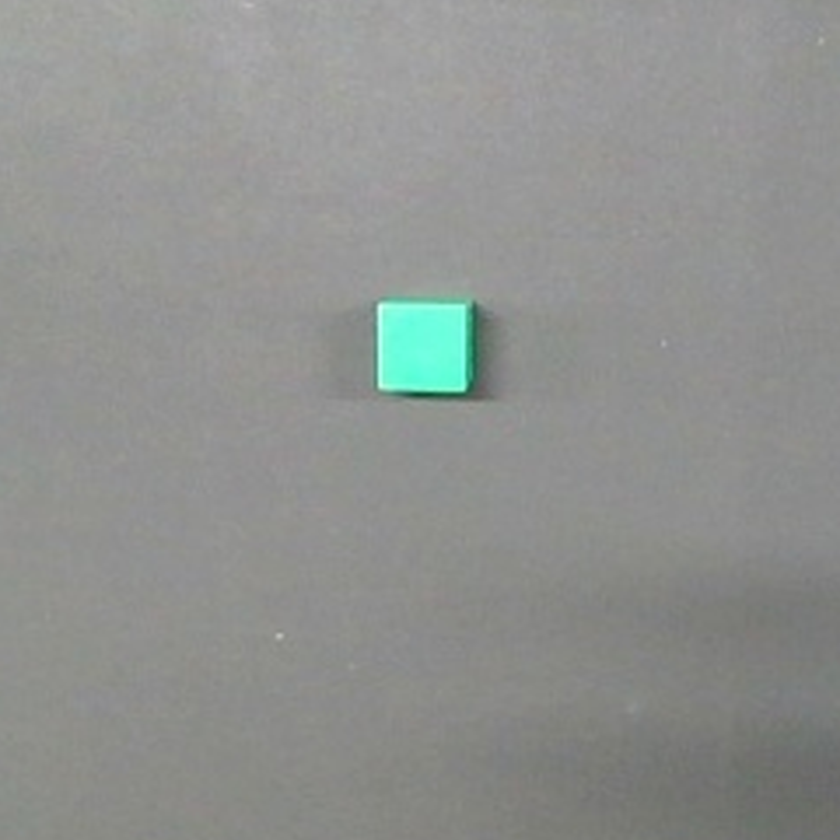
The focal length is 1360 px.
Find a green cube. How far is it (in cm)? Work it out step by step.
Pixel: (425, 337)
Opposite edges: (379, 348), (470, 348)
Size in pixels = 470 − 379 = 91 px
Real size ≈ 3.8 cm
Depth = focal length × real size ÷ size in pixels = 1360 × 3.8 ÷ 91 = 56.8 cm
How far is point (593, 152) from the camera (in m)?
0.555
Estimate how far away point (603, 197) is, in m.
0.558
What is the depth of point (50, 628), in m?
0.599
